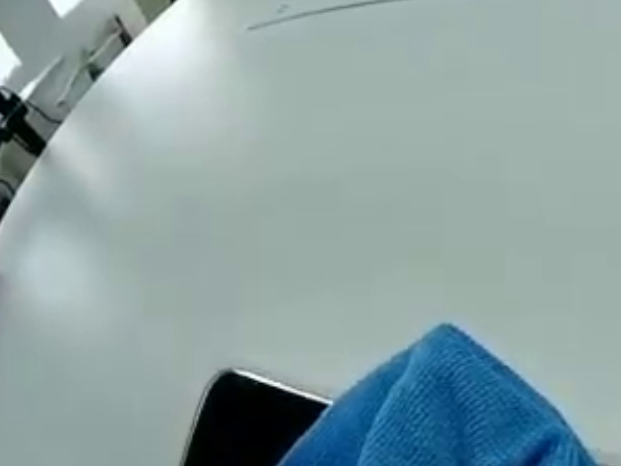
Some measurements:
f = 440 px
| measured depth of pixel (415, 462) (mm) | 99 |
| pixel (415, 462) to pixel (511, 258) dist (mm) | 92 |
| nearer the camera, pixel (542, 44) or pixel (201, 105) | pixel (542, 44) |
| estimated depth of pixel (511, 258) (mm) | 156 |
| distance from camera to pixel (473, 134) (mm) | 203 |
